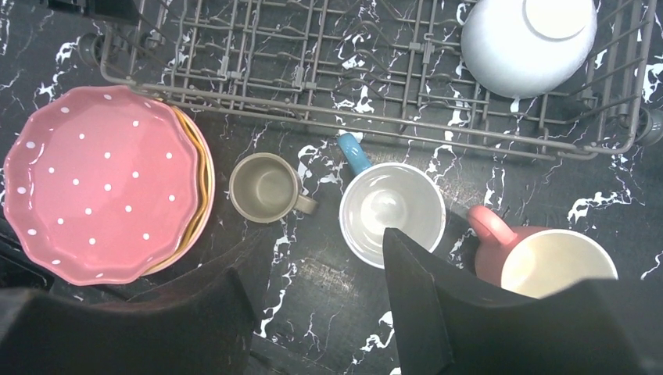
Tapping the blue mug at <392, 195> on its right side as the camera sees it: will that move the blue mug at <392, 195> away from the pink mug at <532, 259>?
yes

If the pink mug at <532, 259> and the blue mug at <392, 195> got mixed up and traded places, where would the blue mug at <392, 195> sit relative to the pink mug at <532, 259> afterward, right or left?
right

